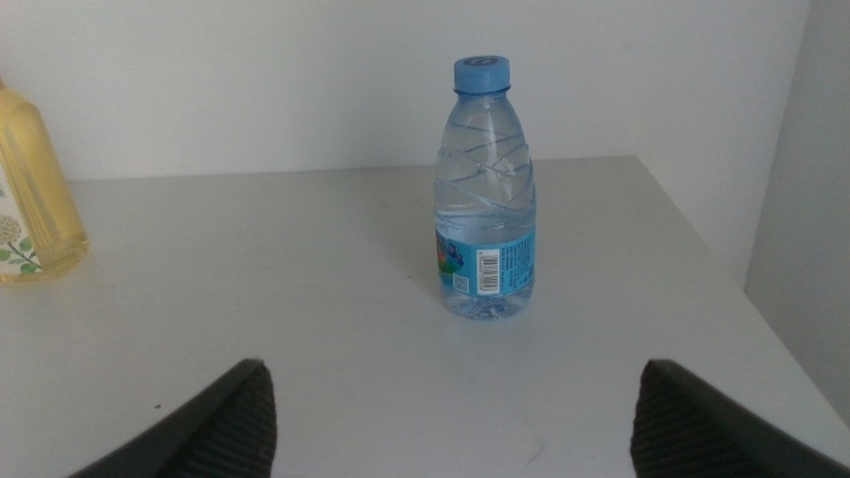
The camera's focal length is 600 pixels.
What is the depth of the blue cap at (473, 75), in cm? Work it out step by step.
Physical size ~ 3.0 cm
Opposite edges: (454, 75), (509, 75)
Size in pixels = 509 - 454 = 55 px
Distance = focal length * physical size / size in pixels = 600 * 3.0 / 55 = 32.7 cm
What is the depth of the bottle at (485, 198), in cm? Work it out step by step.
Physical size ~ 16.8 cm
Opposite edges: (485, 56), (485, 319)
Size in pixels = 319 - 56 = 263 px
Distance = focal length * physical size / size in pixels = 600 * 16.8 / 263 = 38.3 cm
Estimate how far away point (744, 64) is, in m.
0.575
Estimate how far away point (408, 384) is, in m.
0.356
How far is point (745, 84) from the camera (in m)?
0.586
